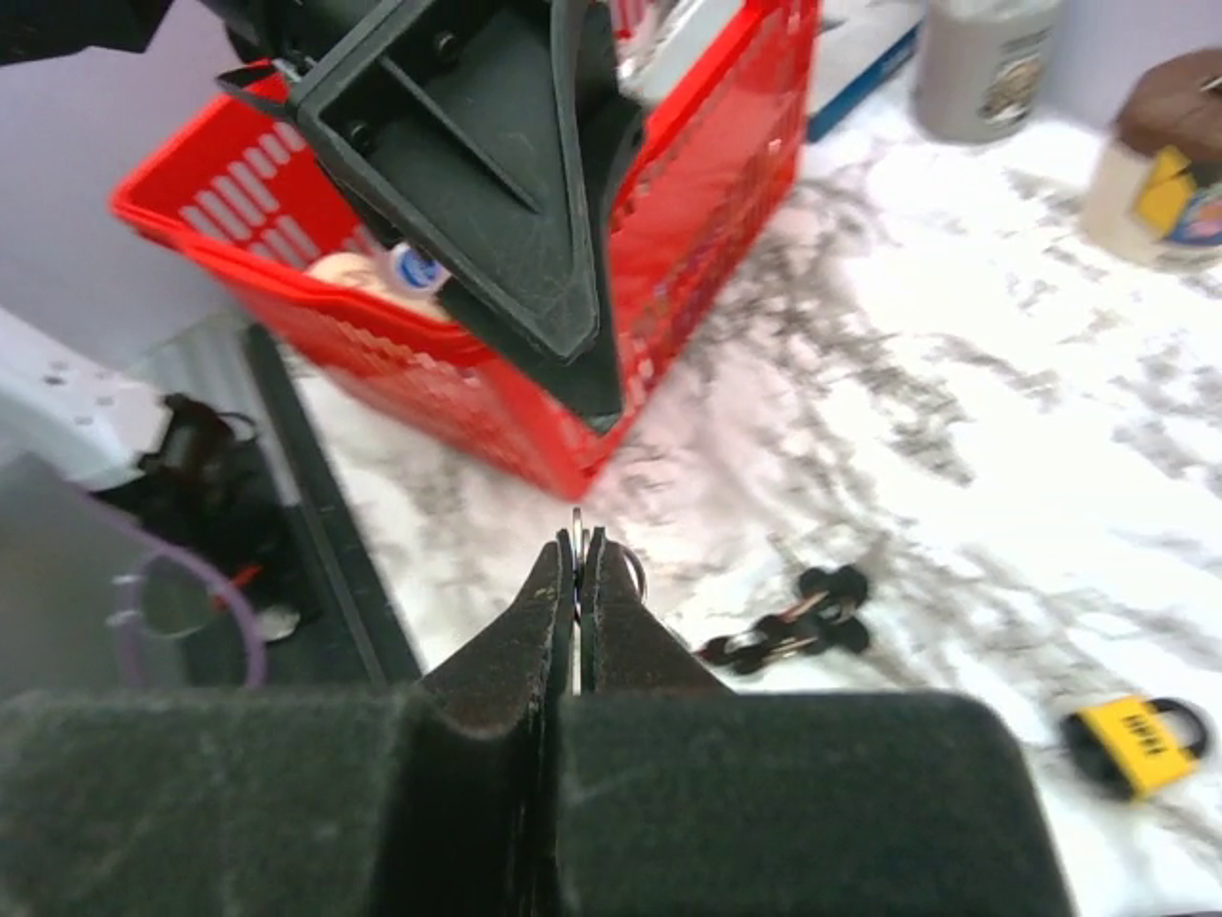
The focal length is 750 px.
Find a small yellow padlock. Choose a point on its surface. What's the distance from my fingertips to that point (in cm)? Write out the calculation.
Where the fingertips would meet: at (585, 561), depth ≈ 14.9 cm
Small yellow padlock: at (1137, 725), depth ≈ 39.1 cm
Forward = object depth - fingertip depth = 39.1 - 14.9 = 24.2 cm
Right of the fingertips ≈ 28.1 cm
Down from the fingertips ≈ 11.9 cm
Straight-line distance = sqrt(forward^2 + right^2 + down^2) = sqrt(24.2^2 + 28.1^2 + 11.9^2) = 38.9 cm
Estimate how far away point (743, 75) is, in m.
0.480
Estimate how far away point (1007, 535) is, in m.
0.484
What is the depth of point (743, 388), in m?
0.588
